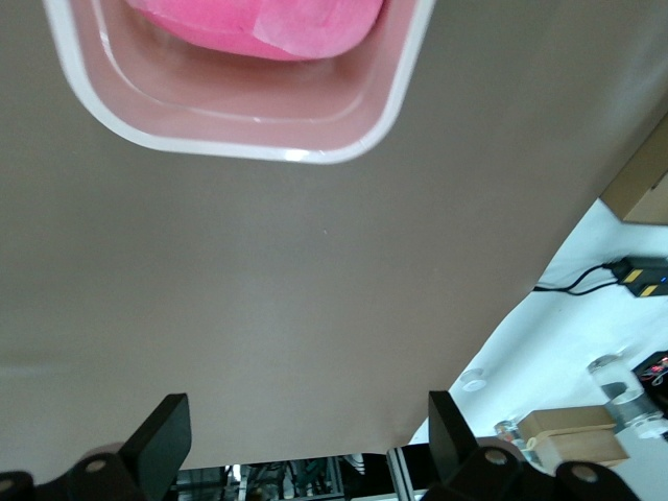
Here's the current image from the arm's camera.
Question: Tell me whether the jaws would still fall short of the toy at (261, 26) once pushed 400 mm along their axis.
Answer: No

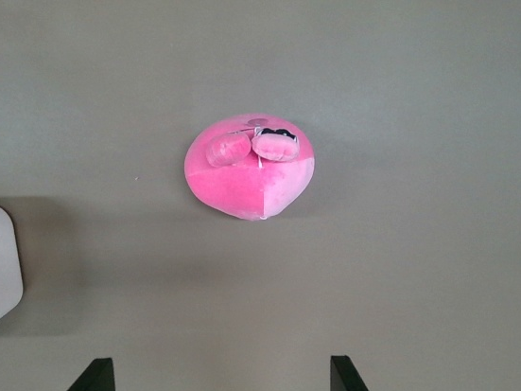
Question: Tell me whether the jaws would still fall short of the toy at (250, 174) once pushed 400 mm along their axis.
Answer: No

